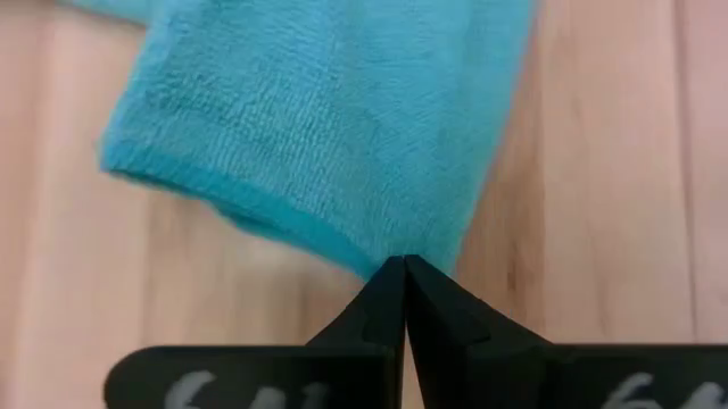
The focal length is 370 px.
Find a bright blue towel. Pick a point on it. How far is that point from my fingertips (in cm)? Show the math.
Where the fingertips would meet: at (401, 272), depth ~ 11.0 cm
Bright blue towel: at (312, 113), depth ~ 10.6 cm
Ahead = object depth - fingertip depth = 10.6 - 11.0 = -0.4 cm
Right of the fingertips ~ -2.6 cm
Down from the fingertips ~ -4.7 cm
Distance = sqrt(ahead**2 + right**2 + down**2) = sqrt((-0.4)**2 + (-2.6)**2 + (-4.7)**2) = 5.4 cm
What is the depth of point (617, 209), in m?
0.11
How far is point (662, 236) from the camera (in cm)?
11.2
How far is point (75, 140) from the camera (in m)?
0.13
